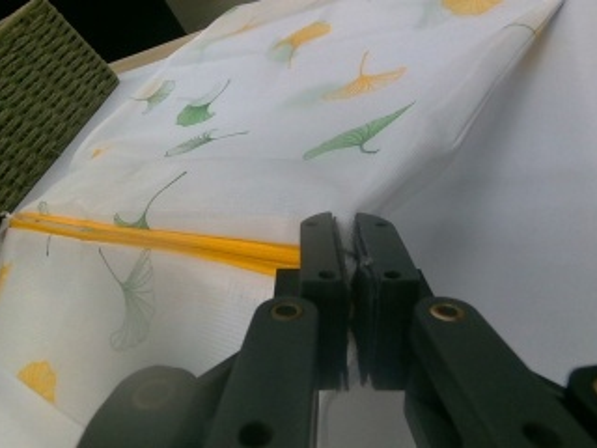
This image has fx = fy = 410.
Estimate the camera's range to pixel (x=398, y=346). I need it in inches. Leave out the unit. 3.2
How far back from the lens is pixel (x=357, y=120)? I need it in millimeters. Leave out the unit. 241
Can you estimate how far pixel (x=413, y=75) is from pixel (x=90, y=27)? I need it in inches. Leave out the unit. 48.6
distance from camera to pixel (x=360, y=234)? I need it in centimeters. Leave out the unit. 10.0
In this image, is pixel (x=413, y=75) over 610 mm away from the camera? no
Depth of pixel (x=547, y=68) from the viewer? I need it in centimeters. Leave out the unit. 19.6
